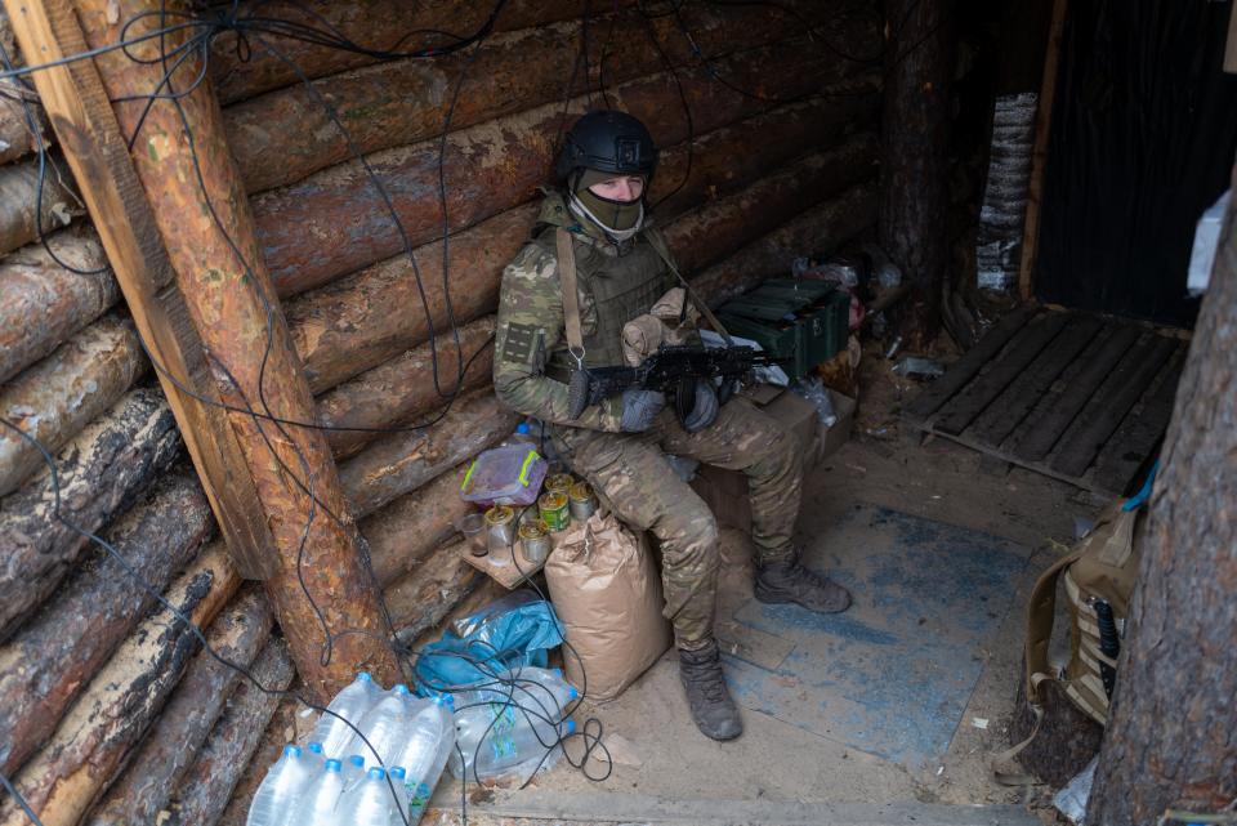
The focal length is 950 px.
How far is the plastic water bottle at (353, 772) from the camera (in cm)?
315.6
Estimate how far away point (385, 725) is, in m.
3.428
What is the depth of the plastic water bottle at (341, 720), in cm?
347.7
